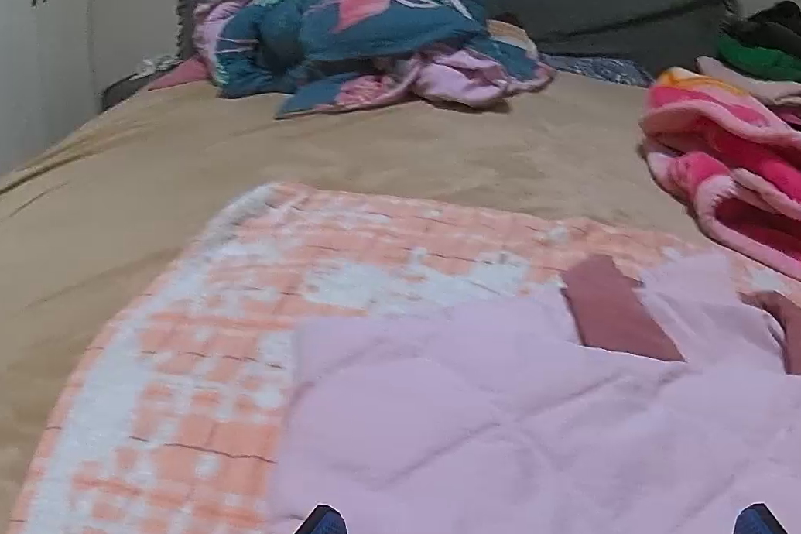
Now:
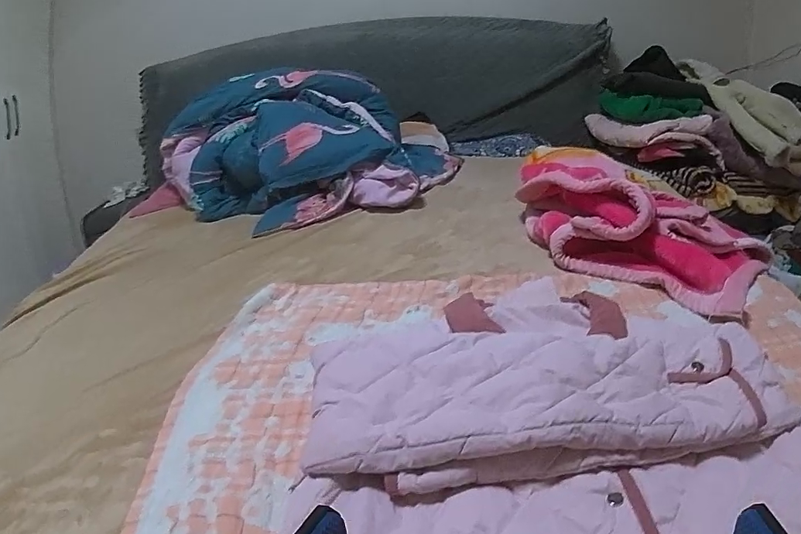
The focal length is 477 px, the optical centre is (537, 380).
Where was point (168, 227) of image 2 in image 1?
[184, 102]
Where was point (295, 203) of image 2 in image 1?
[339, 83]
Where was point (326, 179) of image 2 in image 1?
[386, 57]
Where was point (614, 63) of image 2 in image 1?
[738, 10]
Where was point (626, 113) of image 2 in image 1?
[749, 64]
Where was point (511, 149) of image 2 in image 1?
[610, 73]
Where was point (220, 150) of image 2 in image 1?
[258, 15]
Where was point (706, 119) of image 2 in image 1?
out of view
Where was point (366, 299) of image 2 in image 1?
[417, 226]
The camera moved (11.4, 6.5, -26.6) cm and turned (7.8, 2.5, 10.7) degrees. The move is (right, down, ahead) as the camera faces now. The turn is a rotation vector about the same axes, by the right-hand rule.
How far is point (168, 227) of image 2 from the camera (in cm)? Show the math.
Match in image 1: (184, 102)
Lens distortion: too large to triangulate
Estimated depth ≈ 109.0 cm
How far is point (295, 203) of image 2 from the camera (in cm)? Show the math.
Match in image 1: (339, 83)
Lens distortion: too large to triangulate
Estimated depth ≈ 102.0 cm
